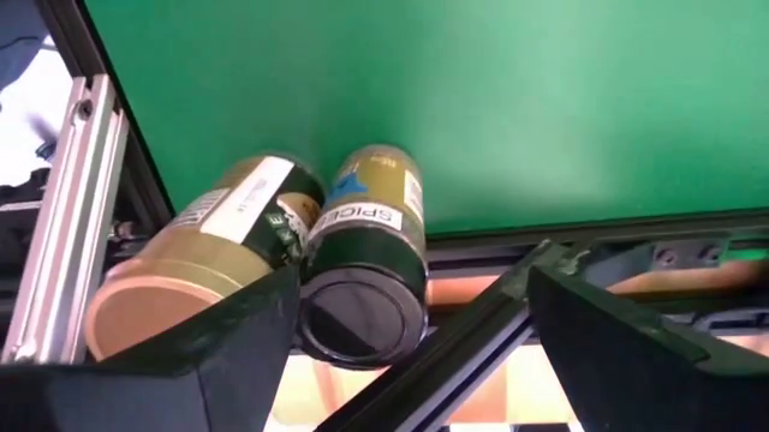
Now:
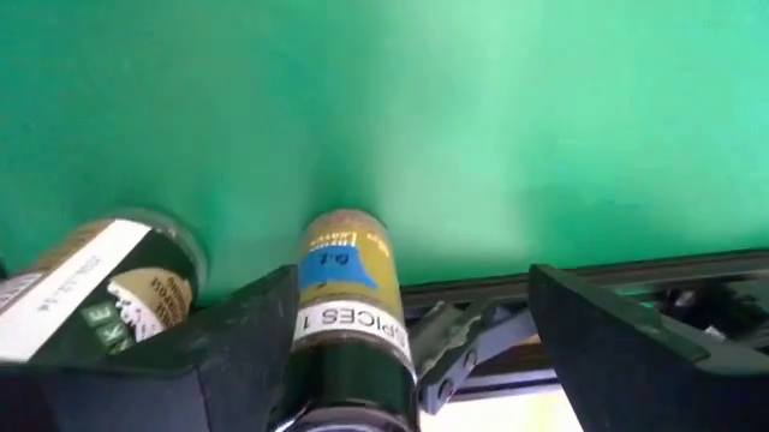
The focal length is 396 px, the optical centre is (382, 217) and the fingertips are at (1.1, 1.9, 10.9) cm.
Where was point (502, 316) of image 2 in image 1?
[606, 253]
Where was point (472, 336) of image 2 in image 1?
[582, 267]
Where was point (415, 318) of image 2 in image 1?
[519, 255]
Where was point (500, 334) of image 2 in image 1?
[607, 268]
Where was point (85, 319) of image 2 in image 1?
[269, 222]
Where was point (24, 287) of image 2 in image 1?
[221, 196]
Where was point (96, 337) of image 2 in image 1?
[277, 236]
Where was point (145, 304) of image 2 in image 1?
[302, 220]
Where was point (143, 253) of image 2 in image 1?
[293, 182]
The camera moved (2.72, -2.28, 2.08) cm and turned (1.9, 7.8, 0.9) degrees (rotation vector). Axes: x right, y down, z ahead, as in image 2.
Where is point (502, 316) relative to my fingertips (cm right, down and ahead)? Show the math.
In image 1: (606, 253)
Lens distortion: small
With the camera's turn undone = (606, 253) rotated by (-1.9, -7.8, -0.9) degrees = (541, 261)
Disparity in y = 261 - 316 = -55 px
Pixels from centre = 261 - 217 = 44 px
Depth = (focal length * move down - pixels from centre * move ahead) / disparity = (396 * (-2.28) - 44 * 2.08) / (-55) = (-902.88 - 91.52) / (-55) = -994.4 / (-55) = 18.1 cm
Right of the camera = (x - centre x) * depth / focal length = (502 - 382) * 18.1 / 396 = 5.5 cm
Down from the camera = (y - centre y) * depth / focal length = (316 - 217) * 18.1 / 396 = 4.5 cm
Offset = (right, down, depth) - fingertips = (5.5, 4.5, 18.1) - (1.1, 1.9, 10.9) = (4.4, 2.6, 7.2) cm
Between the fingers? no
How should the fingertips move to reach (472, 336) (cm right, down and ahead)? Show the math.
In image 1: (582, 267)
Lens distortion: small
With the camera's turn undone = (582, 267) rotated by (-1.9, -7.8, -0.9) degrees = (520, 275)
Disparity in y = 275 - 336 = -61 px
Pixels from centre = 275 - 217 = 58 px
Depth = (focal length * move down - pixels from centre * move ahead) / disparity = (396 * (-2.28) - 58 * 2.08) / (-61) = (-902.88 - 120.64) / (-61) = -1023.52 / (-61) = 16.8 cm
Right of the camera = (x - centre x) * depth / focal length = (472 - 382) * 16.8 / 396 = 3.8 cm
Down from the camera = (y - centre y) * depth / focal length = (336 - 217) * 16.8 / 396 = 5.0 cm
Offset = (right, down, depth) - fingertips = (3.8, 5.0, 16.8) - (1.1, 1.9, 10.9) = (2.7, 3.1, 5.9) cm
Between the fingers? no
